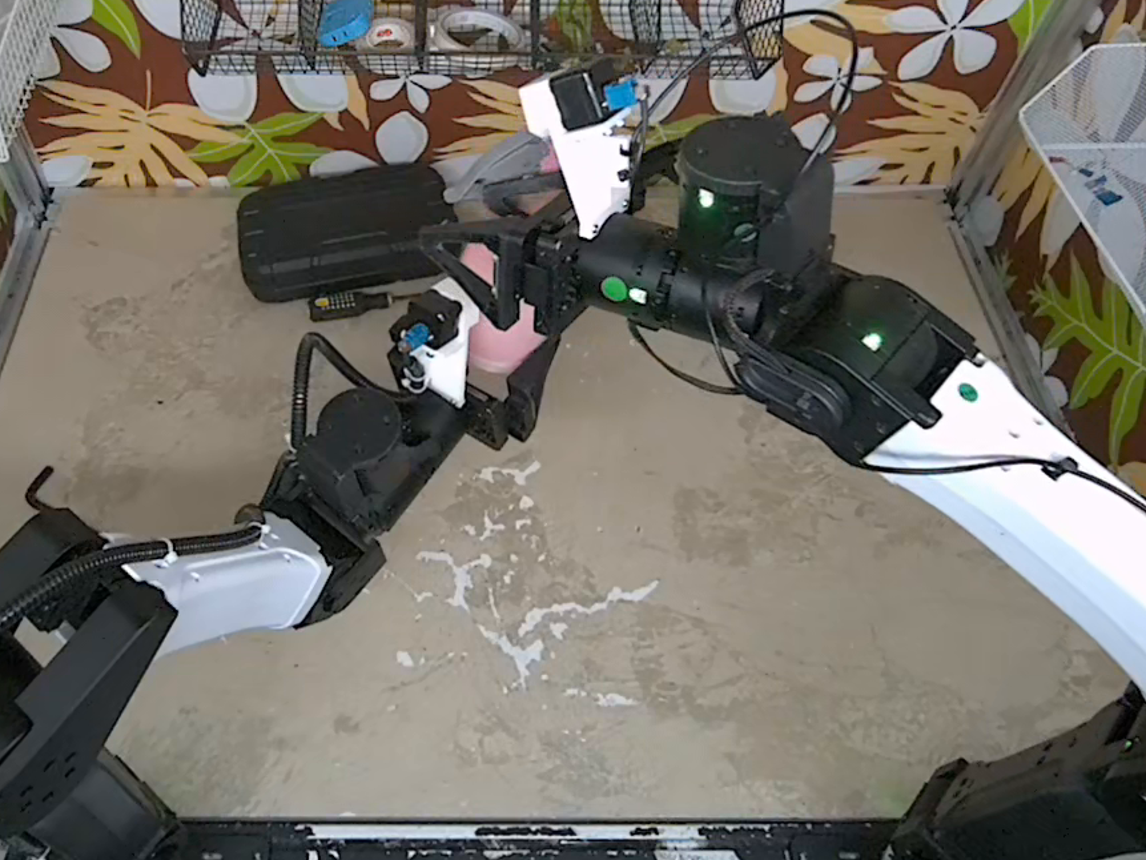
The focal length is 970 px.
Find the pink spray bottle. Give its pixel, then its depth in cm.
(493, 349), 75.1 cm
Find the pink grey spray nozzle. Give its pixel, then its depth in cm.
(513, 175), 65.0 cm
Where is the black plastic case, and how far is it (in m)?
(338, 230), 1.116 m
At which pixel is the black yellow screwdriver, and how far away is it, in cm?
(328, 305), 109.3 cm
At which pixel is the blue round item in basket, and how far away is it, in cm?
(344, 19), 97.0 cm
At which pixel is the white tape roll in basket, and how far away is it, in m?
(467, 28), 1.007 m
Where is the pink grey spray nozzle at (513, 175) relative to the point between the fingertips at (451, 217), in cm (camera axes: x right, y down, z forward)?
4.1, -3.1, 3.1
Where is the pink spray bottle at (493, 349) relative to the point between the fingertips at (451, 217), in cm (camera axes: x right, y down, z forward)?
3.2, 9.2, 13.1
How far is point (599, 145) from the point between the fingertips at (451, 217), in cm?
12.1
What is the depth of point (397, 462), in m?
0.638
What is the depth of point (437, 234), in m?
0.578
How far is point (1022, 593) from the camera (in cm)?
91.4
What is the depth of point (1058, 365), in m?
1.102
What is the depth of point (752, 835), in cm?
78.6
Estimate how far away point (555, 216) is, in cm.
54.5
